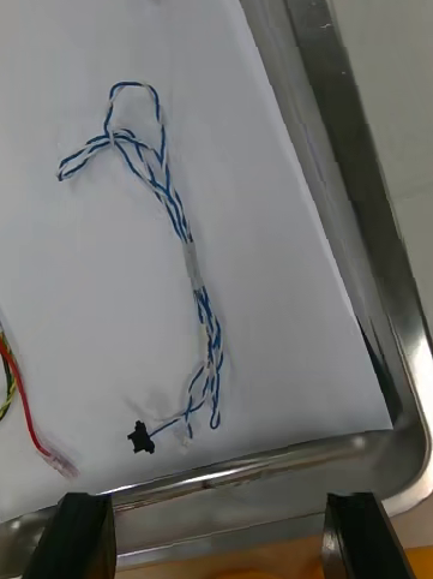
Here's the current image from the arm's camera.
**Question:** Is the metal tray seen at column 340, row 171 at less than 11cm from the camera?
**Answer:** No

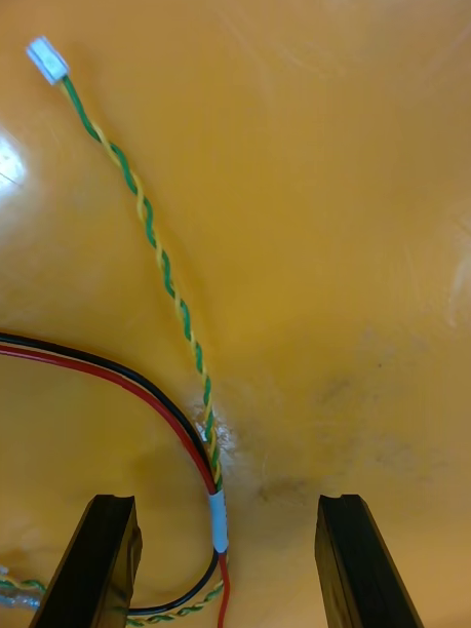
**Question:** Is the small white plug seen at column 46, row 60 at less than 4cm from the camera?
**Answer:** No

